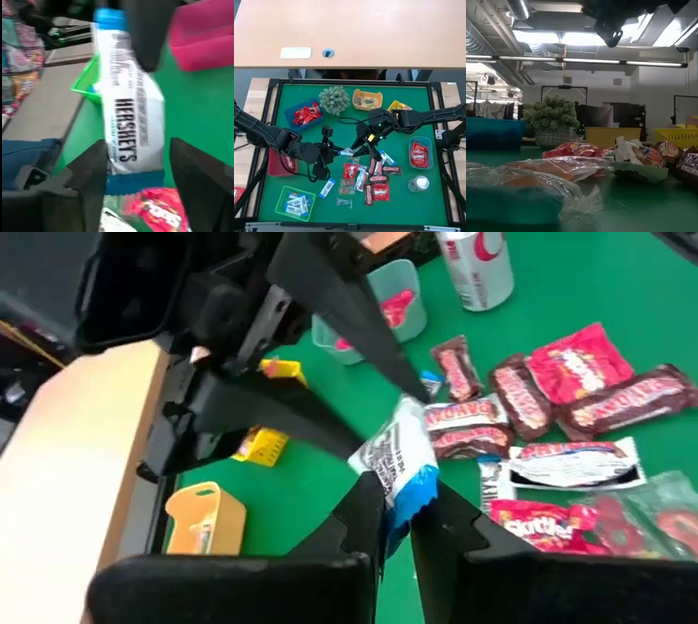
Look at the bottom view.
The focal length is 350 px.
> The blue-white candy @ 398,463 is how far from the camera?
Approximately 97 millimetres
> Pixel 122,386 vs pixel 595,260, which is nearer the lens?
Pixel 595,260
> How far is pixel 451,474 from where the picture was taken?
Approximately 350 millimetres
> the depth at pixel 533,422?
Approximately 318 millimetres
